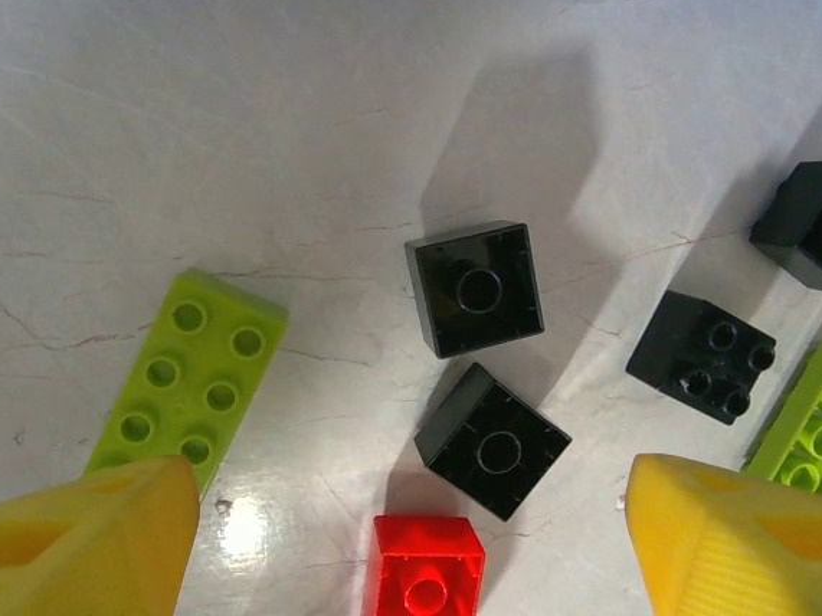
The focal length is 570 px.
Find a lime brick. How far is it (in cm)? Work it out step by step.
Position in the image: (189, 379)
Edges: (133, 366), (242, 417)
Size in the image = √((242 - 133)² + (417 - 366)²) = 120 px
Actual size ≈ 3.1 cm
Distance from the camera = focal length × actual size / size in the image = 570 × 3.1 / 120 = 14.7 cm
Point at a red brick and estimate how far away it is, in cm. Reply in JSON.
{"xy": [426, 569], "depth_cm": 16.6}
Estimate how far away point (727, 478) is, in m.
0.079
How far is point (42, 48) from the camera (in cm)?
14.8
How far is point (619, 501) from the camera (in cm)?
19.8
